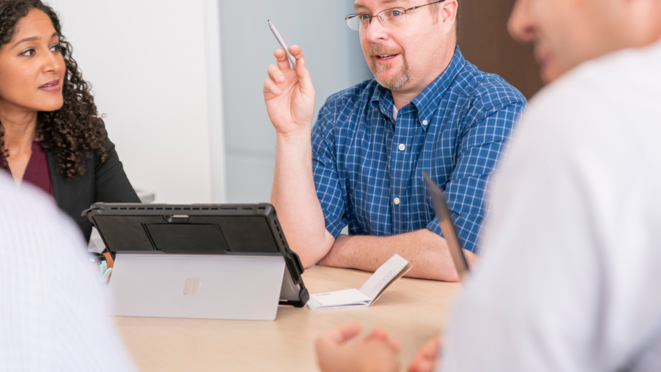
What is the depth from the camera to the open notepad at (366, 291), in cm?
138.9
